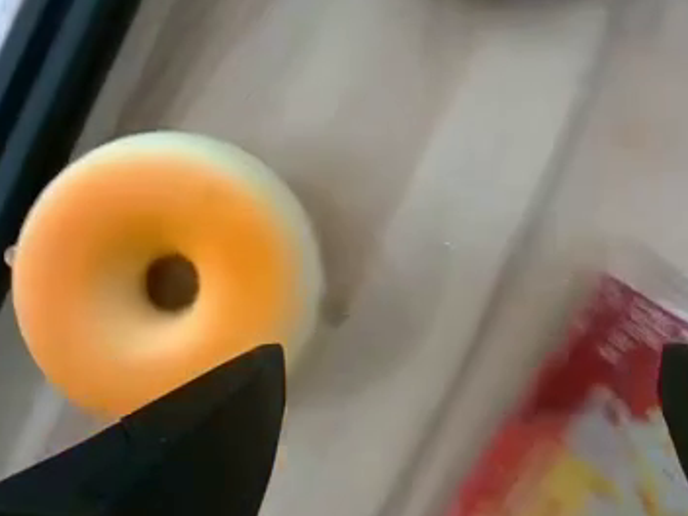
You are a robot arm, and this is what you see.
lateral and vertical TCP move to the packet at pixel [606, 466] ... 0.04 m to the right, 0.06 m down
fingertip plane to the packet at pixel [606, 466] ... 0.05 m
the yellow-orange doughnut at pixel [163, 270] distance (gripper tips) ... 0.11 m
